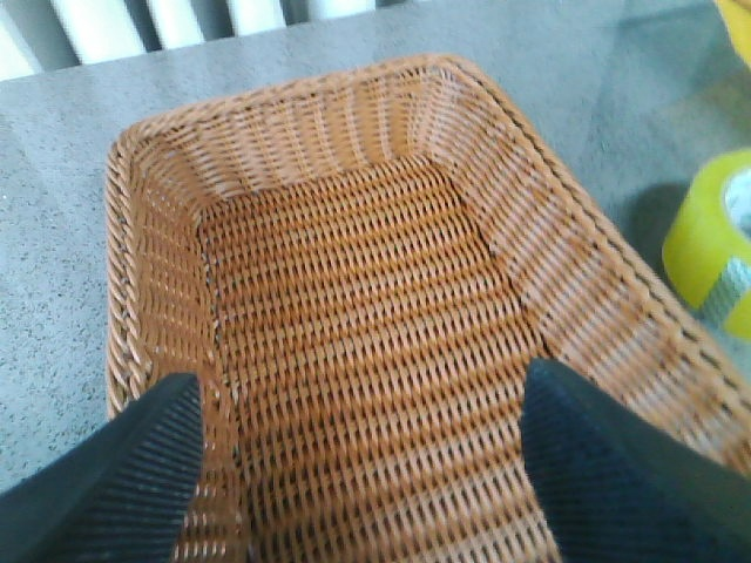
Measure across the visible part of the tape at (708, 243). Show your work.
Physical size ~ 9.1 cm
Opposite edges: (706, 164), (706, 319)
Apparent size = 319 - 164 = 155 px
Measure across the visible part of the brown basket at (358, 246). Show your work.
Physical size ~ 25.9 cm
Opposite edges: (110, 310), (678, 307)
Apparent size = sqrt((678 - 110)**2 + (310 - 307)**2) = 568 px
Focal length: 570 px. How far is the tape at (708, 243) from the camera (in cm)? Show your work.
Depth = focal length * physical size / apparent size = 570 * 9.1 / 155 = 33.5 cm
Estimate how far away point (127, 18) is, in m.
0.526
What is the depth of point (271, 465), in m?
0.280
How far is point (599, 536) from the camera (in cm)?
8.5
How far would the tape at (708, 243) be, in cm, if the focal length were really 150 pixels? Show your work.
Depth = focal length * physical size / apparent size = 150 * 9.1 / 155 = 8.8 cm
